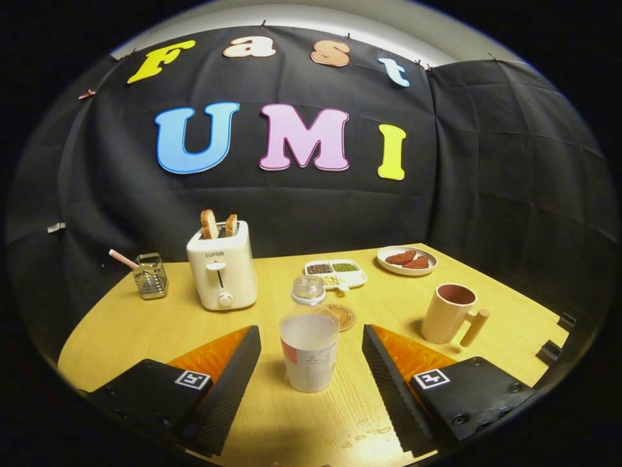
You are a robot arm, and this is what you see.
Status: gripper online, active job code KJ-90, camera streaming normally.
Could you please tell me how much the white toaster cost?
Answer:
I'm sorry, but the toaster's price can't be told from the photo.
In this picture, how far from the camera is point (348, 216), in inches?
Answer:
The depth is 34.7 inches.
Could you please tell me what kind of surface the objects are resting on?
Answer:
A light wooden tabletop
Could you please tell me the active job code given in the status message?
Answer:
The active job code is KJ-90.
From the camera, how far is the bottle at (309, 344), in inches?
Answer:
I'd estimate 6.7 inches.
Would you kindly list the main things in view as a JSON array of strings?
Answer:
["toaster with bread slices", "bottle", "mug", "divided dish with food", "plate with reddish-brown food", "small container with a pink stick", "round brown coaster", "colourful letters", "black curtain", "gripper fingers"]
